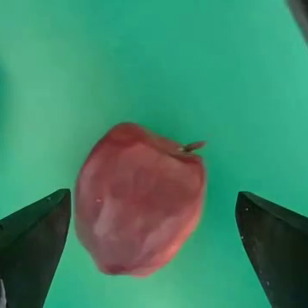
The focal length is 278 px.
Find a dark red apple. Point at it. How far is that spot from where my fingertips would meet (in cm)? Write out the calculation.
Where the fingertips would meet: pixel (153, 205), depth ≈ 11.0 cm
Dark red apple: pixel (140, 198), depth ≈ 12.4 cm
Forward = object depth - fingertip depth = 12.4 - 11.0 = 1.4 cm
Right of the fingertips ≈ -0.4 cm
Down from the fingertips ≈ 0.0 cm
Straight-line distance = √(forward² + right² + down²) = √(1.4² + (-0.4)² + 0.0²) = 1.5 cm
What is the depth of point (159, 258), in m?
0.131
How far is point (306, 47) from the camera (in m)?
0.177
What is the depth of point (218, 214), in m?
0.182
